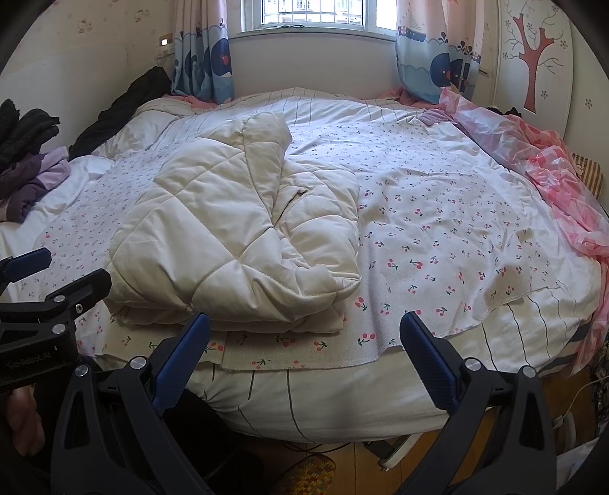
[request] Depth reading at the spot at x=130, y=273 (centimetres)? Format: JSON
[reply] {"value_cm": 16.1}
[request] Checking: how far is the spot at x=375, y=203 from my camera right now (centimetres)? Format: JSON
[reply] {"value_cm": 35.7}
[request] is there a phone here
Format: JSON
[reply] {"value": false}
